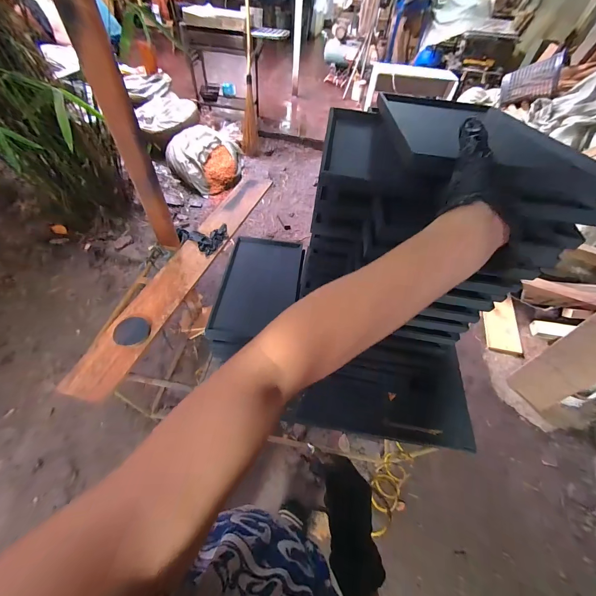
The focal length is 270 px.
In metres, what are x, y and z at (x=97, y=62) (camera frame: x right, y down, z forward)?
(-0.455, -0.534, 0.624)

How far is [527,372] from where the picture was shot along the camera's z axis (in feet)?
5.293

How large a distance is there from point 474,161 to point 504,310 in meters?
2.154

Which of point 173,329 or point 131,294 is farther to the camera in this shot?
point 173,329

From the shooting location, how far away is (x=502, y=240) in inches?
9.70

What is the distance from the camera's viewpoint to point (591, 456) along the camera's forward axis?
1.516 metres

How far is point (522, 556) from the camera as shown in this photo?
127.8 cm

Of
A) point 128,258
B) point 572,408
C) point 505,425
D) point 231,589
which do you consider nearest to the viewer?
point 231,589

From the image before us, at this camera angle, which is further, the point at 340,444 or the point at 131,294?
the point at 340,444

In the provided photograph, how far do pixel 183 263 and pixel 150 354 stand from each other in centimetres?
91.7

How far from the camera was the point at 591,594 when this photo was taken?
3.985ft

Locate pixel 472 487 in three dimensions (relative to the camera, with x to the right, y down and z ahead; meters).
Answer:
(0.898, 0.973, 1.413)

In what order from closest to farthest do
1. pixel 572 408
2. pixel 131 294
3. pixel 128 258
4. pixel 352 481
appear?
pixel 352 481
pixel 131 294
pixel 572 408
pixel 128 258

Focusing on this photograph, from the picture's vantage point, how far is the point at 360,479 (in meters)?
0.425

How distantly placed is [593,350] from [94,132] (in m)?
3.407

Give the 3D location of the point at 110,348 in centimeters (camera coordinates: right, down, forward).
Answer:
(-61.4, 16.5, 90.2)

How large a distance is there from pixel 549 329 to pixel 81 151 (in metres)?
3.219

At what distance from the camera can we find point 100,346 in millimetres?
901

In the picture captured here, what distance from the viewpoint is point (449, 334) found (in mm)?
575

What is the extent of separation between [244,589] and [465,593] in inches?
63.62

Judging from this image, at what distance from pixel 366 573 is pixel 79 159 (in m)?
2.812

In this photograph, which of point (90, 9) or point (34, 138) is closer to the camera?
point (90, 9)

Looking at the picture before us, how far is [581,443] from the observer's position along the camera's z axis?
1538mm
